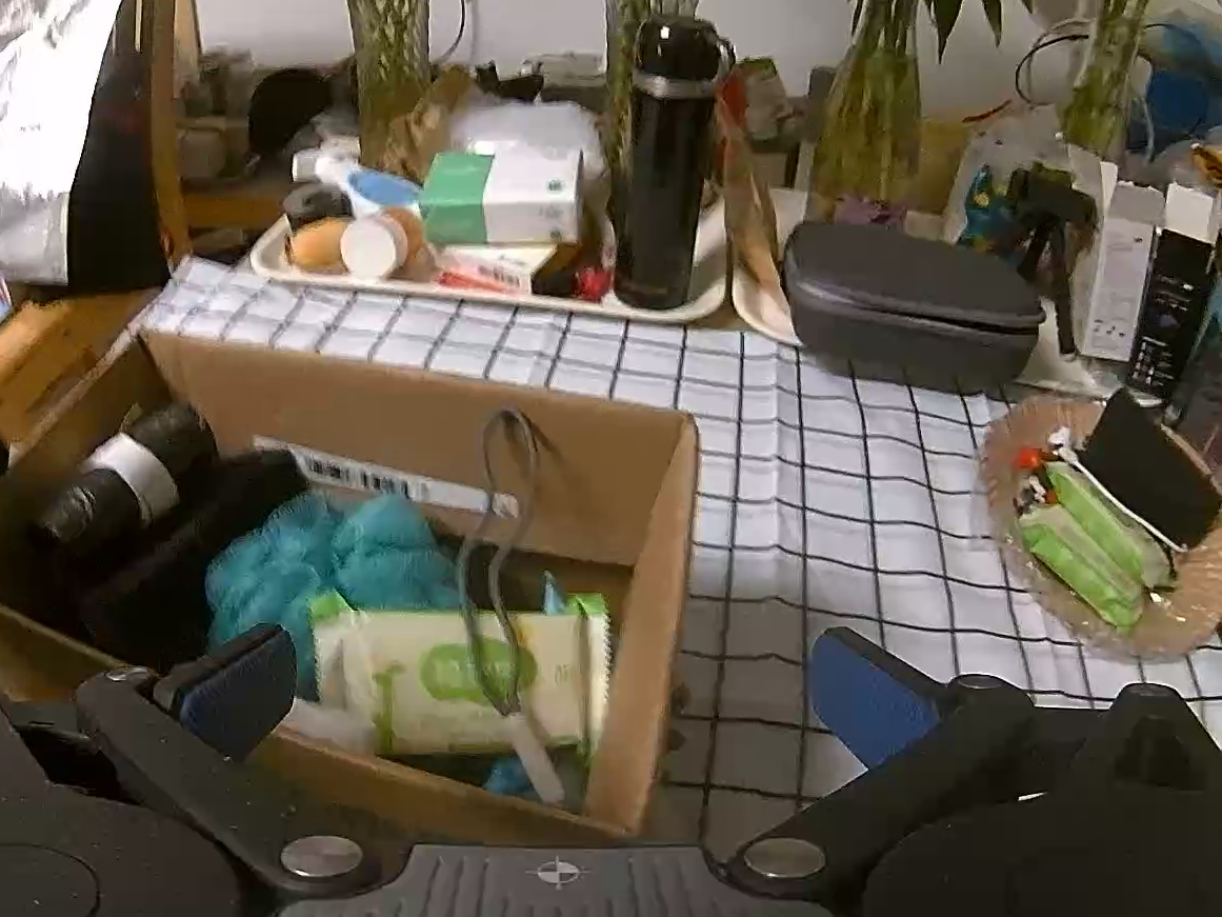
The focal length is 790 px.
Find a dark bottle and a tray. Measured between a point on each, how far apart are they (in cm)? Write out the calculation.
Dark bottle: at (686, 59), depth ≈ 50.7 cm
Tray: at (272, 263), depth ≈ 68.3 cm
Gap in the image plane ≈ 37.0 cm
Depth gap = 68.3 - 50.7 = 17.6 cm
Distance = √(gap in the image plane² + depth gap²) = √(37.0² + 17.6²) = 41.0 cm
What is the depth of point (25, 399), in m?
0.68
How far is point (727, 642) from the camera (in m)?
0.41
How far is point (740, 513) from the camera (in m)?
0.48
